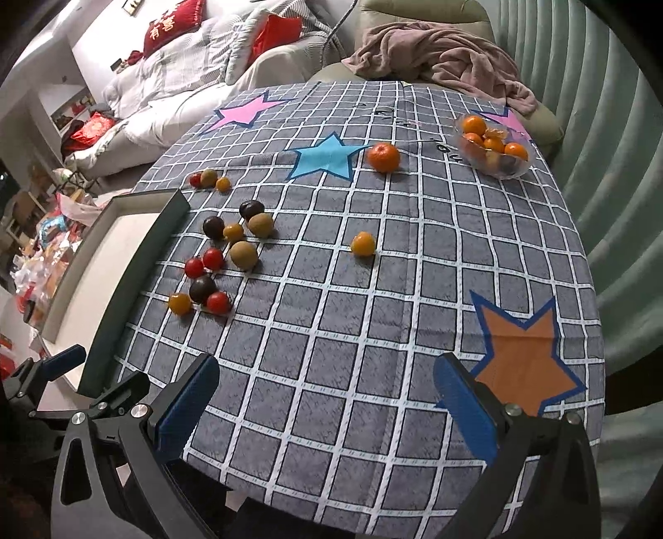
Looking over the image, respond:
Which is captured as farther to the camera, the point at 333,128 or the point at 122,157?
the point at 122,157

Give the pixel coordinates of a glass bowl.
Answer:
(491, 147)

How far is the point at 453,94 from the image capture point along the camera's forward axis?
16.49 inches

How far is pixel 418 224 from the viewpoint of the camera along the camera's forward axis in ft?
0.787

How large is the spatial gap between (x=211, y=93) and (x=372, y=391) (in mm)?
1428

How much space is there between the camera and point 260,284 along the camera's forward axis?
0.758ft

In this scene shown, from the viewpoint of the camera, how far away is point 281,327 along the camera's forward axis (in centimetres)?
20.8

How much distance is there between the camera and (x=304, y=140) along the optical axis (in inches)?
13.90

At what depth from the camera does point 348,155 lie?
11.99 inches

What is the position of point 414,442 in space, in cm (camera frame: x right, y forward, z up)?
(6.3, 14.6, -11.2)

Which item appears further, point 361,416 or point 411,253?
point 411,253

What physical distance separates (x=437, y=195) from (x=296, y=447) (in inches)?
11.18

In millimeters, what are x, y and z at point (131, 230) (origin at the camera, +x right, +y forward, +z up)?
(-306, 312, 84)

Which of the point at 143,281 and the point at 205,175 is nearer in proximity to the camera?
the point at 143,281

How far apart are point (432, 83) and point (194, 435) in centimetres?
108.8

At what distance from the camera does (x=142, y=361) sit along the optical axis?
206mm

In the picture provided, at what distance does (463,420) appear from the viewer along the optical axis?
0.074 metres

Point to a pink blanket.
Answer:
(439, 58)

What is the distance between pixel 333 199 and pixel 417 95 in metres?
0.387

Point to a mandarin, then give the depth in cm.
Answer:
[384, 156], 26.6 cm
